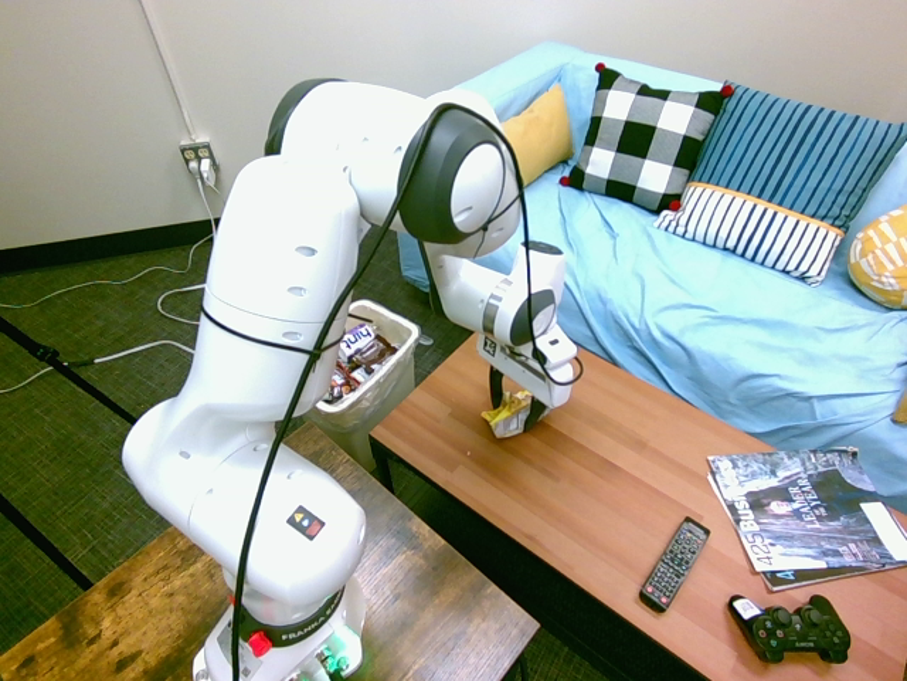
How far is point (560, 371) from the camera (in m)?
0.88
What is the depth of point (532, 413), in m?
0.97
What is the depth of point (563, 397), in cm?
90.4
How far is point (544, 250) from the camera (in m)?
0.82
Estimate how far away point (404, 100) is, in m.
0.42
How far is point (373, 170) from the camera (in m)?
0.42
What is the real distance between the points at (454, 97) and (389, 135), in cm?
13.6
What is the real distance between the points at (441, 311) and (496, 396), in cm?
26.9
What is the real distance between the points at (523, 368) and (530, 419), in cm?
10.0
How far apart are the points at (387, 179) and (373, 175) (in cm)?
1.4
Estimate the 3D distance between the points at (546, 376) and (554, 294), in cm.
15.3
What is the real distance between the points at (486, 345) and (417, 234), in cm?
58.6
